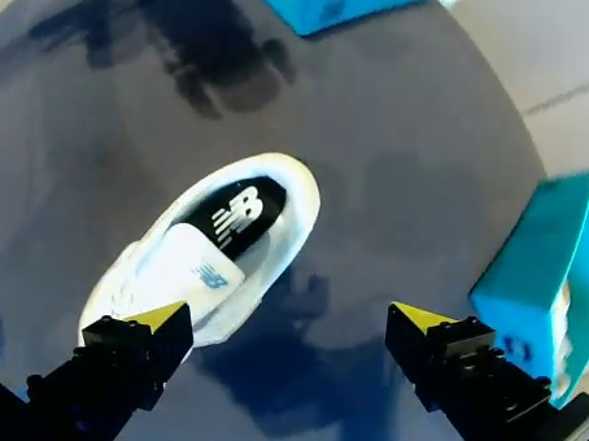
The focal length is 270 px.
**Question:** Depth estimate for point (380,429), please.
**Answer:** 29.2 centimeters

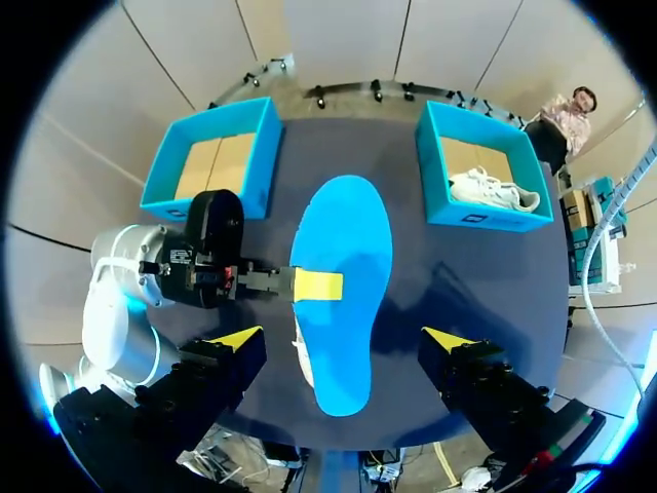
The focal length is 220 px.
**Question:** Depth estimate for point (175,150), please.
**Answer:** 48.4 centimeters

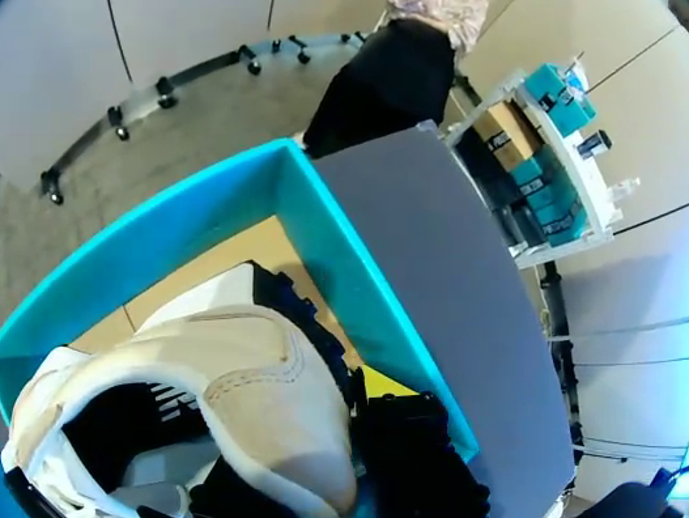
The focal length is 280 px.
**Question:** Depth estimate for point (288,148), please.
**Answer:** 18.6 centimeters

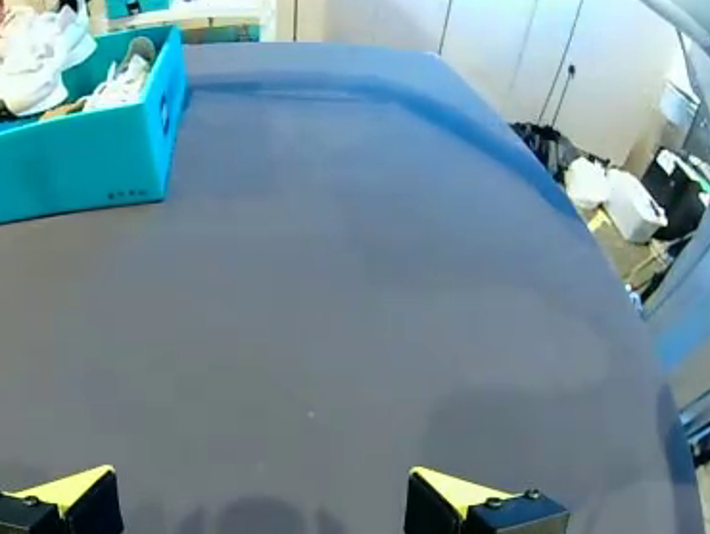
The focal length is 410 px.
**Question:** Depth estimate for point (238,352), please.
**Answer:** 34.2 centimeters

